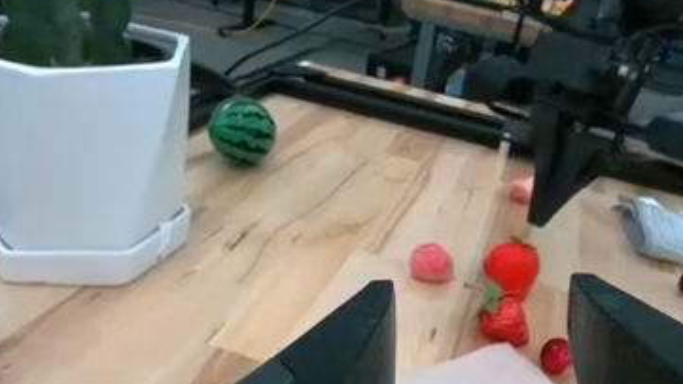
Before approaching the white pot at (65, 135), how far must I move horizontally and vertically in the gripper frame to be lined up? 8.1 inches to the left, then 1.0 inches down
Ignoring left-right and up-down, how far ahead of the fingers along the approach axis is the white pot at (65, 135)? 8.8 inches
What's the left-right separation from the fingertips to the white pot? 8.1 inches to the left
